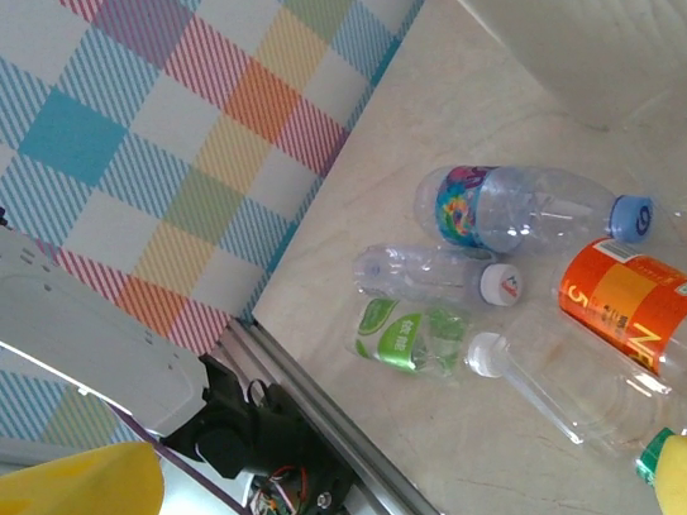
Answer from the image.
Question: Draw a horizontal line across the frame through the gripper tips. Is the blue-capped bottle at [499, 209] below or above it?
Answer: above

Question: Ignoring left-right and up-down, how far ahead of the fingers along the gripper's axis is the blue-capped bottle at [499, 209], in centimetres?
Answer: approx. 29.9cm

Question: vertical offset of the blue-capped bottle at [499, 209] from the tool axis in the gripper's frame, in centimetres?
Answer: down by 5.0cm

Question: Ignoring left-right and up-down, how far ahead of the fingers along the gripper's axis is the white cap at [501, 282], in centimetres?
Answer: approx. 27.2cm

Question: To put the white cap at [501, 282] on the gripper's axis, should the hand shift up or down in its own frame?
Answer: down

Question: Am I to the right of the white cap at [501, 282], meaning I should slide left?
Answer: nope

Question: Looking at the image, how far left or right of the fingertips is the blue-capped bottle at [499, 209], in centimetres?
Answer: right by 7.4cm

